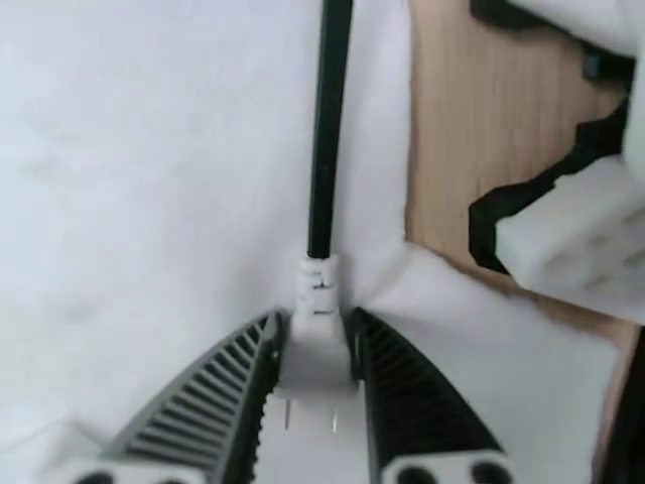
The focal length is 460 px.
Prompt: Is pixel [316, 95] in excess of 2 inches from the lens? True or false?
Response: true

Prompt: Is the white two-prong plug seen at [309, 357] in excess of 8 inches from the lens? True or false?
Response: false

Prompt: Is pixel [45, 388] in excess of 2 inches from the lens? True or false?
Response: true

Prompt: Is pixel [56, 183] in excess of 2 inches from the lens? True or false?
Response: true

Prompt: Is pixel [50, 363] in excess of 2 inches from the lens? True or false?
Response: true

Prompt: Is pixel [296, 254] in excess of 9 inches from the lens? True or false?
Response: false

